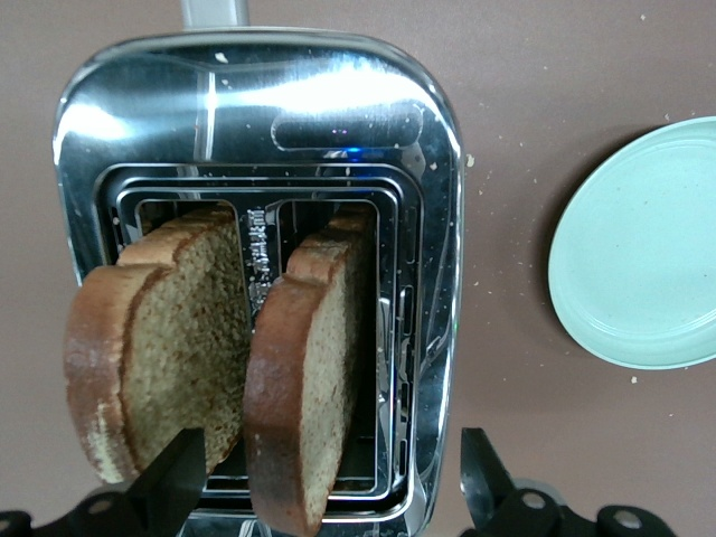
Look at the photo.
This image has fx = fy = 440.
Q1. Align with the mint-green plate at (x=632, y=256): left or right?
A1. right

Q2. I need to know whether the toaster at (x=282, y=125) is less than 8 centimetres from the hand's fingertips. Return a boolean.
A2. false

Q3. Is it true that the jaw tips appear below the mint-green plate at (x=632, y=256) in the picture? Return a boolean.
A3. true

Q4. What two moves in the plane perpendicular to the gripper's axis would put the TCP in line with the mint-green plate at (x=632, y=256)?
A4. 22.6 centimetres right; 6.0 centimetres up

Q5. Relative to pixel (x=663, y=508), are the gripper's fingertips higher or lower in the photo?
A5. higher

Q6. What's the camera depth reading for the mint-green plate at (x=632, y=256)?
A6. 34.3 centimetres

